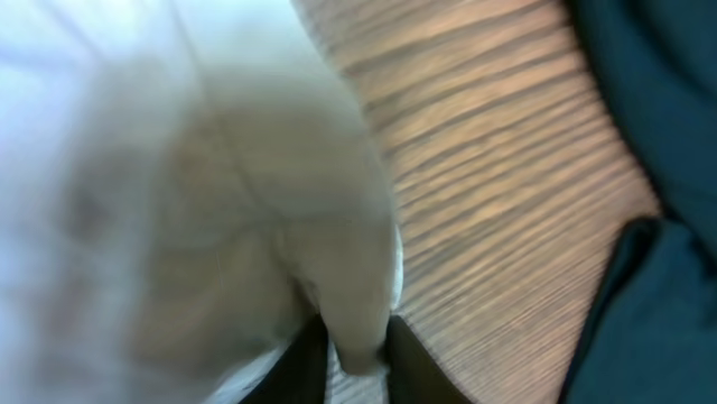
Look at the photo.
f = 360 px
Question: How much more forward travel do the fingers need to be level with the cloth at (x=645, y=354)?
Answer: 5.5 cm along the approach axis.

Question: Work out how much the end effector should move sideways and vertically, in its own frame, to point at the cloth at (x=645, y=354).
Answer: You'd move 13.8 cm to the right and 6.7 cm down.

